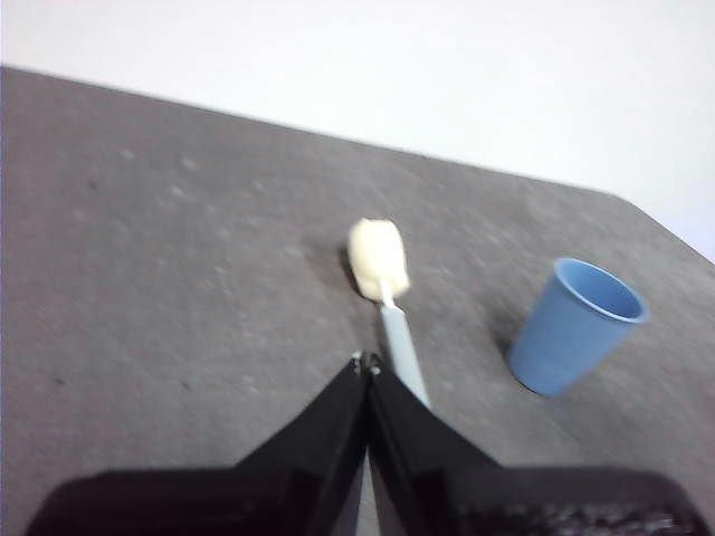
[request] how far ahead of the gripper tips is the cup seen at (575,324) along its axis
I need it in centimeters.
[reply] 26.8 centimeters
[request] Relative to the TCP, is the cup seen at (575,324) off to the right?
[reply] yes
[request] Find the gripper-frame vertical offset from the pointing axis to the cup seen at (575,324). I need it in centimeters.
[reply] 11.7 centimeters down
